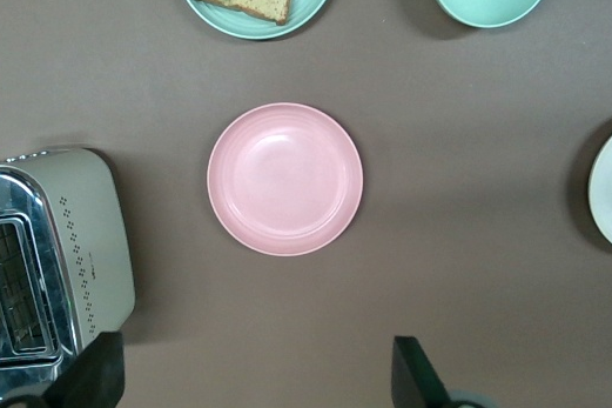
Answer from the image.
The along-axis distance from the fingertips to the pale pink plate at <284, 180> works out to 17.4 inches.
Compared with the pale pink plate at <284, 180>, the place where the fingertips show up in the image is lower.
